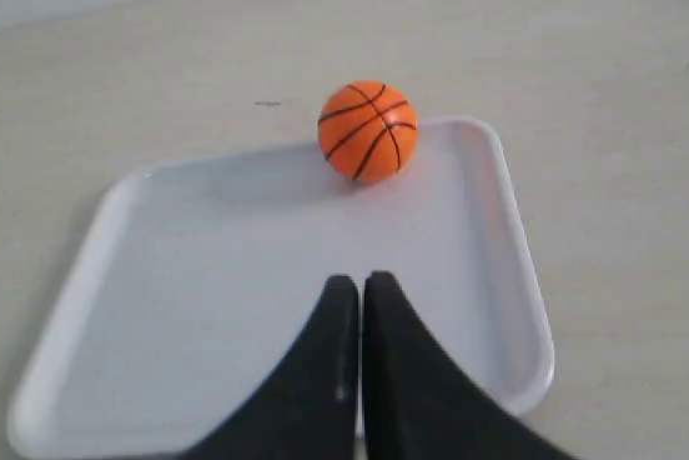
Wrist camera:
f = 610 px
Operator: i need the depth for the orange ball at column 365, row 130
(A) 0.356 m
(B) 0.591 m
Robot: (A)
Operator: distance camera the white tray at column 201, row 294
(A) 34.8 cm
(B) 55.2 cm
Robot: (A)
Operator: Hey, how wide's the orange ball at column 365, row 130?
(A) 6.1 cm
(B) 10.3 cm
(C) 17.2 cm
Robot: (A)
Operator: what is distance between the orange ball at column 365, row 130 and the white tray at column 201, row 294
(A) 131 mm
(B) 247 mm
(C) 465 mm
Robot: (A)
